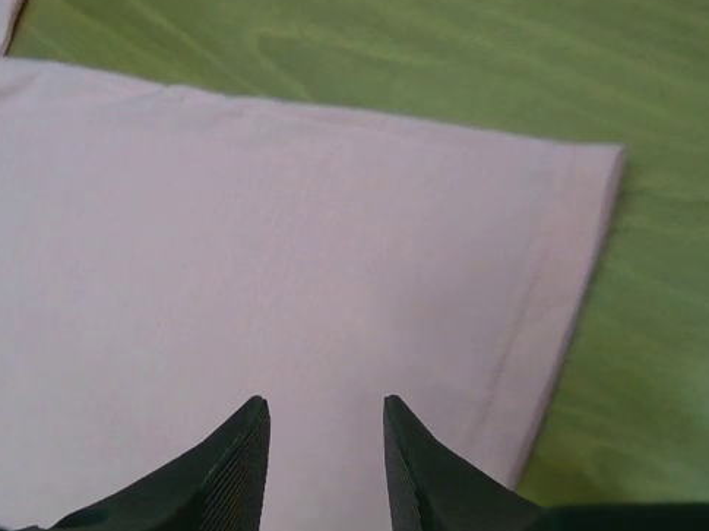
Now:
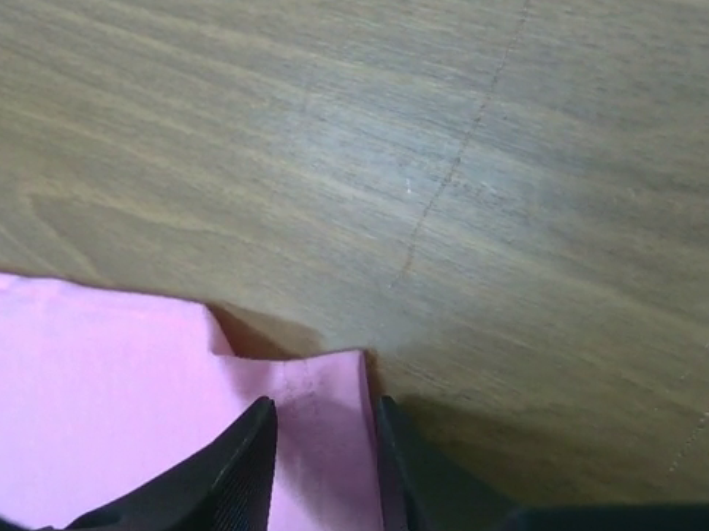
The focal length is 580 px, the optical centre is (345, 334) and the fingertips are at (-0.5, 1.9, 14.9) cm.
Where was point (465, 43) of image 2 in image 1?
out of view
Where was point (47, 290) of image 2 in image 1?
[253, 109]
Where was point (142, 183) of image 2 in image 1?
[379, 28]
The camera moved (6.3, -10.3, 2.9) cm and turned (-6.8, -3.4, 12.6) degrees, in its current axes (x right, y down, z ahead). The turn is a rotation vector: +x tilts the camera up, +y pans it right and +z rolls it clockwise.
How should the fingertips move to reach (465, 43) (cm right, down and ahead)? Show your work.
Same point in image 1: out of view, so can't triangulate
Estimated depth ≈ 13.1 cm
Right of the camera ≈ 2.8 cm
Down from the camera ≈ -6.7 cm
Offset = (right, down, depth) - fingertips = (2.8, -6.7, 13.1) - (-0.5, 1.9, 14.9) = (3.3, -8.6, -1.8) cm
Would the fingertips close on that exact spot? no
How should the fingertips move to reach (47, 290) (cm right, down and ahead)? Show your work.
Same point in image 1: (253, 109)
Lens distortion: small
With the camera's turn undone = (253, 109) rotated by (6.8, 3.4, -12.6) degrees = (227, 52)
Shift in y = 52 - 290 = -238 px
Pixels from centre = 52 - 334 = -282 px
Depth = (focal length · move down - pixels from centre · move ahead) / shift = (580 · (-10.3) - (-282) · 2.9) / (-238) = (-5974 - (-817.8)) / (-238) = -5156.2 / (-238) = 21.7 cm
Right of the camera = (x - centre x) · depth / focal length = (47 - 345) · 21.7 / 580 = -11.1 cm
Down from the camera = (y - centre y) · depth / focal length = (290 - 334) · 21.7 / 580 = -1.6 cm
Offset = (right, down, depth) - fingertips = (-11.1, -1.6, 21.7) - (-0.5, 1.9, 14.9) = (-10.6, -3.5, 6.8) cm
Would the fingertips close on that exact spot? no
